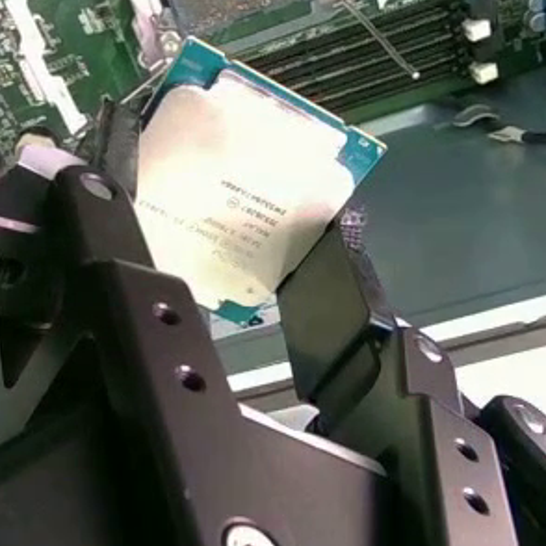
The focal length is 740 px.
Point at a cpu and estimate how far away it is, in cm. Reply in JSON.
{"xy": [253, 192], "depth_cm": 14.7}
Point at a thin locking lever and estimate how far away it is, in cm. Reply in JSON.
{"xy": [374, 28], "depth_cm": 31.2}
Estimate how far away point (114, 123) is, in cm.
14.0
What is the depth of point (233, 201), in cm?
14.7
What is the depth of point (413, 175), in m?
0.302
